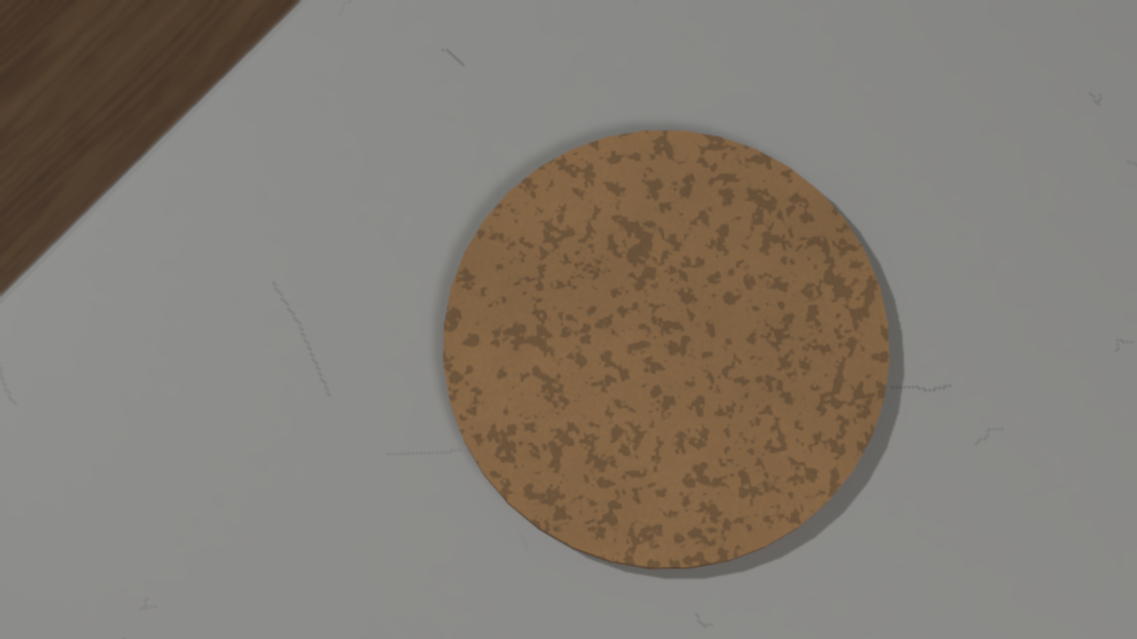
Q1. Give me the range from the camera to the coaster seen at <665, 349>. Roughly is fine. Say it as you would aloud.
A1. Forty-six centimetres.

Q2. what depth is the surface at <702, 398> at
Roughly is fine. Say it as you would aloud.
A2. Forty-five centimetres.

Q3. distance camera the surface at <721, 286>
Roughly is fine. Say it as you would aloud.
A3. Forty-six centimetres.

